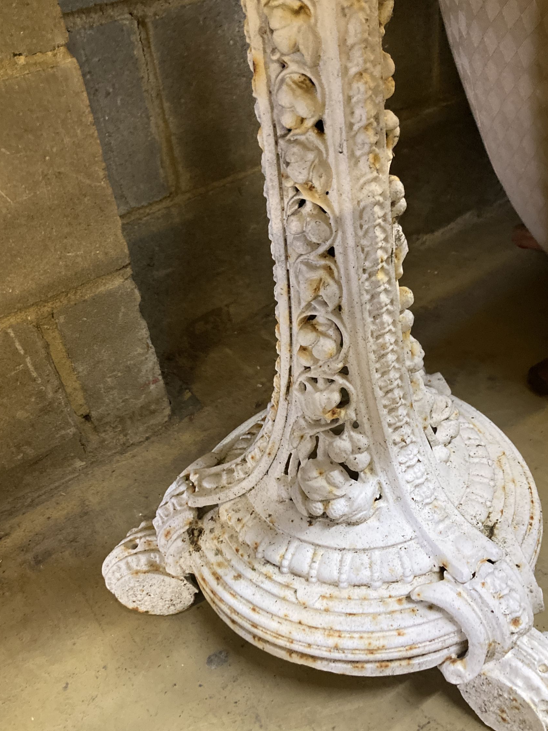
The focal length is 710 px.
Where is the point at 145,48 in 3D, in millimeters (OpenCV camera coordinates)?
(-210, -519, 1186)

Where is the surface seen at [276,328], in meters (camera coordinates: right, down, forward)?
(0.00, -0.04, 0.79)

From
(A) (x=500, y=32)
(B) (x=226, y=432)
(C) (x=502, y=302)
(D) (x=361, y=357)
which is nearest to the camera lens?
(D) (x=361, y=357)

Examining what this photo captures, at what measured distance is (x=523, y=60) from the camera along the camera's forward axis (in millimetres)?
1091

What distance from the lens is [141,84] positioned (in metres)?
1.21

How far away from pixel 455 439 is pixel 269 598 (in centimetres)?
33

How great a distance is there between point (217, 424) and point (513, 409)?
54 centimetres

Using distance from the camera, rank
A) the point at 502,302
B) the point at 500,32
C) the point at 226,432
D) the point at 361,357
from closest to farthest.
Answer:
the point at 361,357 → the point at 500,32 → the point at 226,432 → the point at 502,302

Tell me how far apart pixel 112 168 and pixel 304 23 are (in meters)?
0.72

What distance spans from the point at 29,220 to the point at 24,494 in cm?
47

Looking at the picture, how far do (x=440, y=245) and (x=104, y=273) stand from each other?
0.93 m

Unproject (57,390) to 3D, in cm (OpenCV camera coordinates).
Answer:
(-35, 4, 117)

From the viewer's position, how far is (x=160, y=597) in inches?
38.6

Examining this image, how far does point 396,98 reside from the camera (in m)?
1.55

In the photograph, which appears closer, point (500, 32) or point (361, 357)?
point (361, 357)

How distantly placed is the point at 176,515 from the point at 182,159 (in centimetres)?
69

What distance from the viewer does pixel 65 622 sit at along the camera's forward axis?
1.02 m

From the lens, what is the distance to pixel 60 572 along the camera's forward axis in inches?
42.8

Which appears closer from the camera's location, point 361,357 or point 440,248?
point 361,357

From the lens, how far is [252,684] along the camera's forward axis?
91 centimetres

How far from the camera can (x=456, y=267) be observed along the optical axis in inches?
65.7

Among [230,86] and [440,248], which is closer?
[230,86]

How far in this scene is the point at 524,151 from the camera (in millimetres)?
1203
